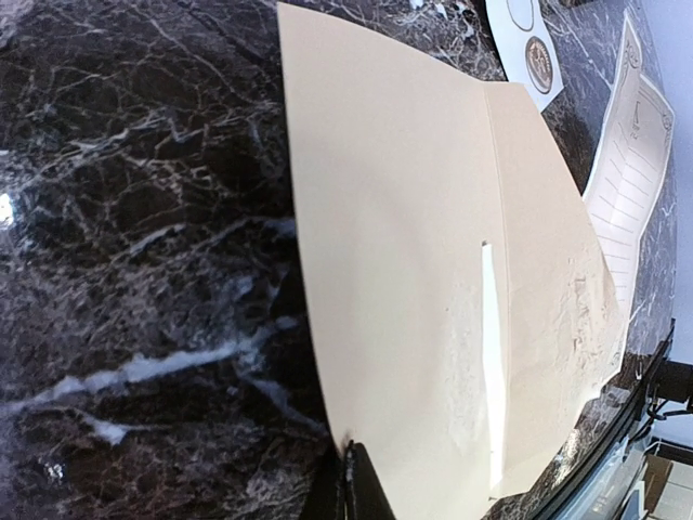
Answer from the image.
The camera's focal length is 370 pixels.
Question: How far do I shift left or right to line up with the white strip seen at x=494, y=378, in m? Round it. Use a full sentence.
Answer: The side offset from the fingertips to the white strip seen at x=494, y=378 works out to 0.06 m right.

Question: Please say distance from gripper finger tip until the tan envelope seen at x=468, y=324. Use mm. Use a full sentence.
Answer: The Euclidean distance from the gripper fingertips to the tan envelope seen at x=468, y=324 is 66 mm.

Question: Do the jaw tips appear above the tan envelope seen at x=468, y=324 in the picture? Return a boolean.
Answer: False.

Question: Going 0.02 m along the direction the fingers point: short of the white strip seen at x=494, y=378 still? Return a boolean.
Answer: True

